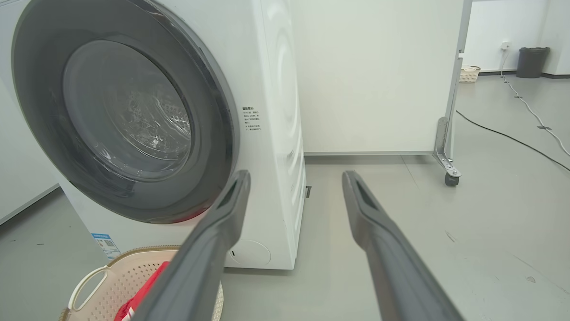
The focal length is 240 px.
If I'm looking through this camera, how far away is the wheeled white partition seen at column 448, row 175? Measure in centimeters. 89.7
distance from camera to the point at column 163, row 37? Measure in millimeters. 386
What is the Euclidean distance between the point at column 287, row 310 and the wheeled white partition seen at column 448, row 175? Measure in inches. 30.9
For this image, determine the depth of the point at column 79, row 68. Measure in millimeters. 465
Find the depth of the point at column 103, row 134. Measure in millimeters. 548
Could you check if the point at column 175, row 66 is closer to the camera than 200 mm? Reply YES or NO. NO
